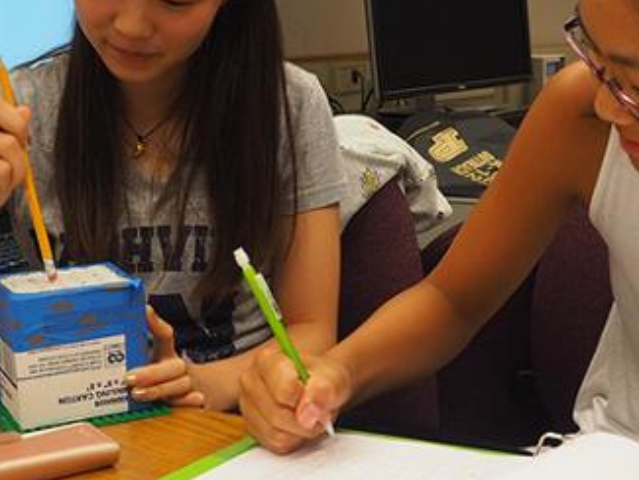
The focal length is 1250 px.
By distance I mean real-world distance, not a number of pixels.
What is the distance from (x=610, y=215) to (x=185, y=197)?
46 cm

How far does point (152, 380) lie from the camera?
1.02 m

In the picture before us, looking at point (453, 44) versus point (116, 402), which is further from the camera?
point (453, 44)

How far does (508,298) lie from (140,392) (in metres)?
0.42

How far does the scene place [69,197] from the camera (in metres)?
1.34

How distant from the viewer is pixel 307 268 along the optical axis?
4.41 ft

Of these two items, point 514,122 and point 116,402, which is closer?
point 116,402

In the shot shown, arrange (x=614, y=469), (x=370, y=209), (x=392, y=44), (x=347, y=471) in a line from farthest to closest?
1. (x=392, y=44)
2. (x=370, y=209)
3. (x=347, y=471)
4. (x=614, y=469)

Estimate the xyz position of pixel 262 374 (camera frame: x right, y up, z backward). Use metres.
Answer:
(-0.04, -0.10, -0.95)

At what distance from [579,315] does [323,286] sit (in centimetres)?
28

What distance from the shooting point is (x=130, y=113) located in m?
1.41

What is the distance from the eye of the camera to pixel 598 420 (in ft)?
3.87

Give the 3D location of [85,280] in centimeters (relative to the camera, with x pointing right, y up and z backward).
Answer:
(-18, -3, -101)

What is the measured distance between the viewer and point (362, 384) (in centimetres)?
107

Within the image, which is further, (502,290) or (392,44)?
(392,44)

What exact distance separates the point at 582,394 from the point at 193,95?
1.74 ft

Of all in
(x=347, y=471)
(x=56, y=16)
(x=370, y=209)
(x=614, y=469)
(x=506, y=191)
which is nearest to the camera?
(x=614, y=469)

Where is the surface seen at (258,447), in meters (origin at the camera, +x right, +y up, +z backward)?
(-0.04, -0.15, -0.94)

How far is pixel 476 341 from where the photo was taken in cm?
142

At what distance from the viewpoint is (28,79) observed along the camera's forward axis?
141 centimetres

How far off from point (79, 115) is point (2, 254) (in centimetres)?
36

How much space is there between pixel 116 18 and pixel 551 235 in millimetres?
478

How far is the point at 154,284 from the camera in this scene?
1356 millimetres
